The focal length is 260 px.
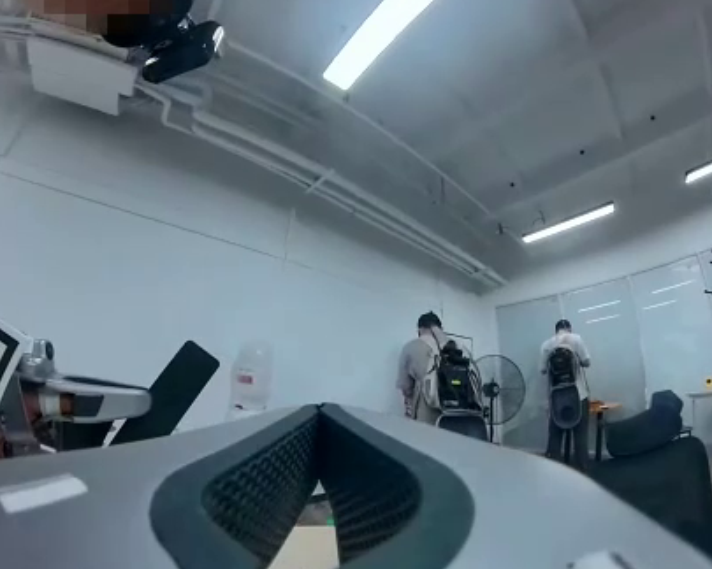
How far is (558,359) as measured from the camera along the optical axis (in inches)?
98.19

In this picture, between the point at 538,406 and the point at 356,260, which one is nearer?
the point at 356,260

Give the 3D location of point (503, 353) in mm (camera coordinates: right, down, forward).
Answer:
(2449, 1143, 4108)

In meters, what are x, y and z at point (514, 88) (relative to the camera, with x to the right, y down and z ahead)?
(1.652, -1.949, 2.142)

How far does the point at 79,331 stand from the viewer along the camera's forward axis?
1.203m

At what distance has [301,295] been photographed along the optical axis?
7.791 ft

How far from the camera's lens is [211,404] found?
5.475 feet

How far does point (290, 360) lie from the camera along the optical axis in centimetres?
215.6

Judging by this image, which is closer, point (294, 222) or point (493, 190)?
point (294, 222)

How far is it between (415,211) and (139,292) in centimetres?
330.6

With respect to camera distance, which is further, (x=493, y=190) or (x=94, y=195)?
(x=493, y=190)

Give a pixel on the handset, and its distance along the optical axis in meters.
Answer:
(173,374), 0.226 meters

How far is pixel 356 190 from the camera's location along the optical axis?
231.8 centimetres

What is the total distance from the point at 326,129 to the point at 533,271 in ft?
12.772

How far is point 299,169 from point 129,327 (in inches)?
71.42

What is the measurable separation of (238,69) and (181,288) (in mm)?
2034

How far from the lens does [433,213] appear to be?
3.850 meters

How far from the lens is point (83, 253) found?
1.294 metres
